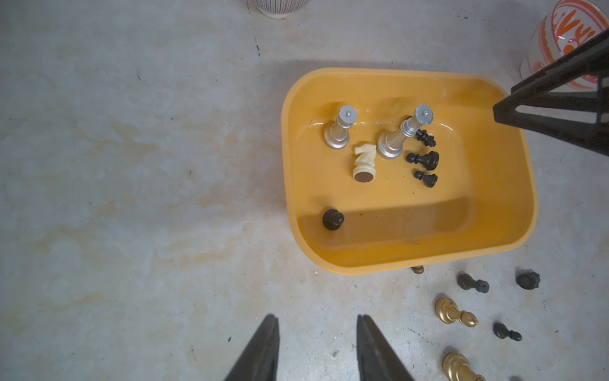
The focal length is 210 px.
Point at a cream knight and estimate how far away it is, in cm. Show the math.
Location: (363, 161)
Endpoints: (364, 182), (365, 143)
Span in pixels = sqrt((365 - 364)**2 + (182 - 143)**2) = 39 px
Physical span ~ 4.1 cm
Distance = focal length * physical span / span in pixels = 210 * 4.1 / 39 = 22.1 cm
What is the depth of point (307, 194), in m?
0.227
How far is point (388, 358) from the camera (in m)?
0.067
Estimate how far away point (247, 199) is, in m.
0.219
